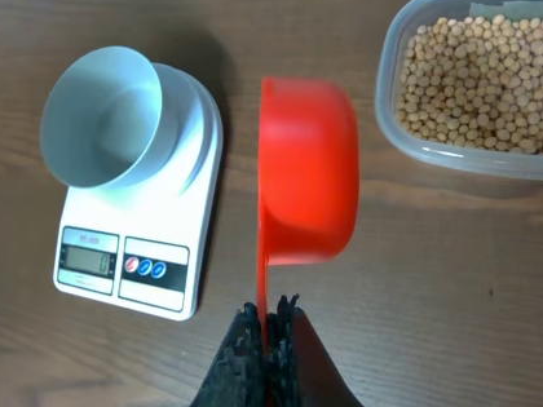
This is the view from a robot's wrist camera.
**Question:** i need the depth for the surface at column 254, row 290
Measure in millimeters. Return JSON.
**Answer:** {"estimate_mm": 347}

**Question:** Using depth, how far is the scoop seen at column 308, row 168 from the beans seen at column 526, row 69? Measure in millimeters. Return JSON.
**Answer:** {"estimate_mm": 237}

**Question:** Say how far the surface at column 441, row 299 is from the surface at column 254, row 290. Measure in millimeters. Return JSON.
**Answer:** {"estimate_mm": 142}

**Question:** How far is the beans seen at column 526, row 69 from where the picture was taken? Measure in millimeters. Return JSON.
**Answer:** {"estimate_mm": 264}

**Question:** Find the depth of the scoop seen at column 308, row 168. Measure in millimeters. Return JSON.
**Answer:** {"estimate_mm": 98}

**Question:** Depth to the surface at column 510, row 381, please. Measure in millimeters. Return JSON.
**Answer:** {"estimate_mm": 280}

